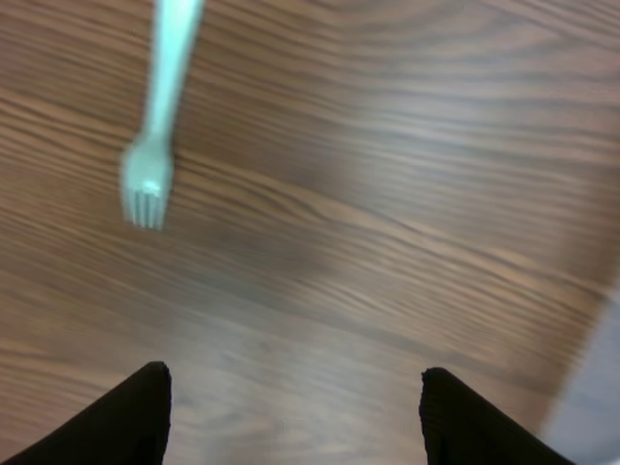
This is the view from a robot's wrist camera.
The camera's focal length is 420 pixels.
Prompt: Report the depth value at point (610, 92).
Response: 230 millimeters

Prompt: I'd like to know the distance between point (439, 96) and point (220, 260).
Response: 159 millimeters

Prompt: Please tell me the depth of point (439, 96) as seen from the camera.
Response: 232 millimeters

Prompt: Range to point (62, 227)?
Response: 254 millimeters

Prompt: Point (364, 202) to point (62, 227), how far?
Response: 185 millimeters

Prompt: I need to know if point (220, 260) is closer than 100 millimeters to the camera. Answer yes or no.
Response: no

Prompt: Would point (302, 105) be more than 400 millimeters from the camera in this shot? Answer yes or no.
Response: no

